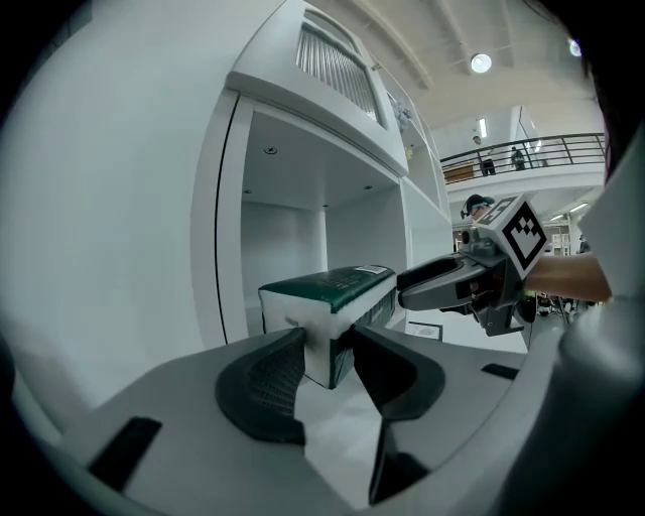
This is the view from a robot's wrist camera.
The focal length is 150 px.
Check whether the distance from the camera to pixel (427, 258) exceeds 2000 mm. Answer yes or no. no
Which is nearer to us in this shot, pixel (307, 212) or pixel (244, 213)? pixel (244, 213)
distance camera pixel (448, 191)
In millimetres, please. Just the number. 3138
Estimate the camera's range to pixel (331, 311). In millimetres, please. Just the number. 87
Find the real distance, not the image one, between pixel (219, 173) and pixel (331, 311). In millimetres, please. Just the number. 115
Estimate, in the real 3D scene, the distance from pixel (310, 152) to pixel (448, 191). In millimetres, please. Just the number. 4692
